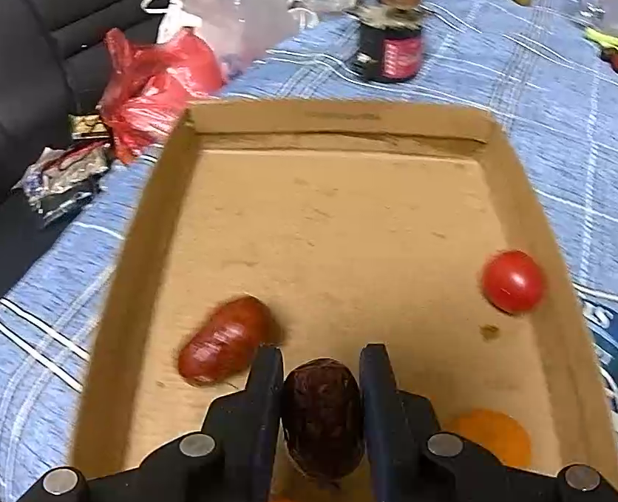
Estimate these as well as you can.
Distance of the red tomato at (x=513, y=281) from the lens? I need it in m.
0.203 m.
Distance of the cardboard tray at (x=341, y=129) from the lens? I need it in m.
0.284 m.
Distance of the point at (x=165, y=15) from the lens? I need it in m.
0.908 m.
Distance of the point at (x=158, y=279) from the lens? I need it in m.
0.228 m.
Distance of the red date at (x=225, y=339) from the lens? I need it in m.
0.181 m.
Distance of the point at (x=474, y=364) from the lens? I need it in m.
0.199 m.
